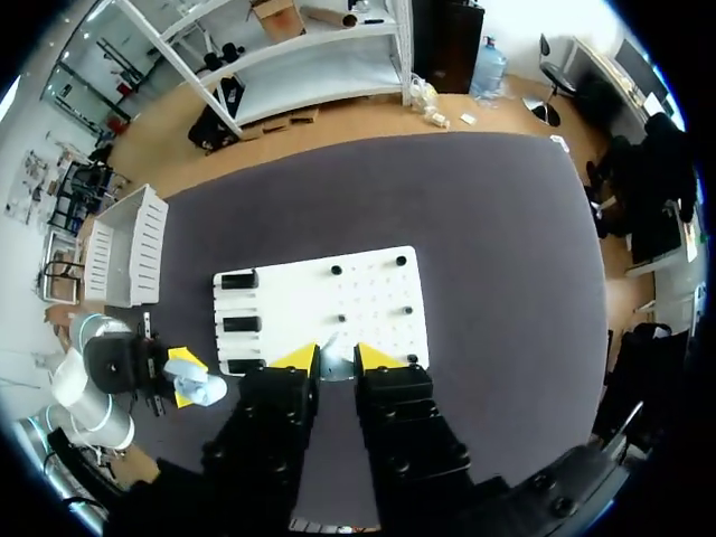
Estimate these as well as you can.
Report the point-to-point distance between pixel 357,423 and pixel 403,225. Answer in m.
0.274 m
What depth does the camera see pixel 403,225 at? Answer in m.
0.304 m
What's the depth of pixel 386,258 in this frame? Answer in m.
0.293 m
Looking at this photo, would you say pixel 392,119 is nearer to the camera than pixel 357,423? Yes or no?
no
